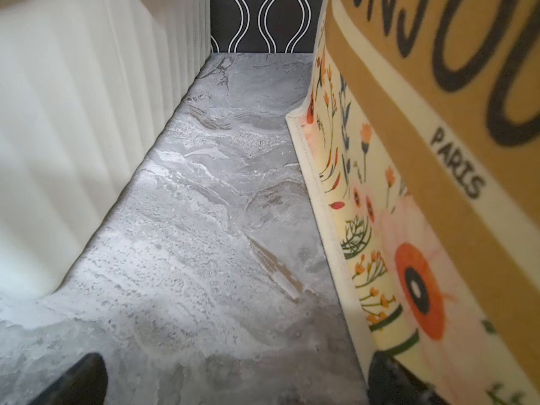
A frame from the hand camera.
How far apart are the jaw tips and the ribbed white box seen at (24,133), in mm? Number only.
122

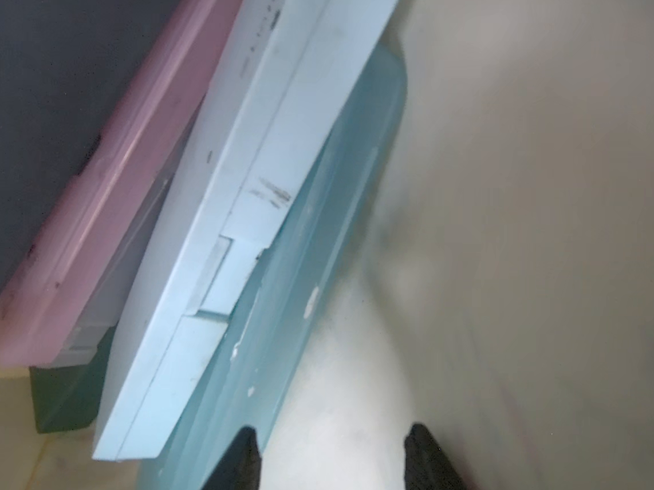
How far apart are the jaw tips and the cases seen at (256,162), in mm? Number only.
80

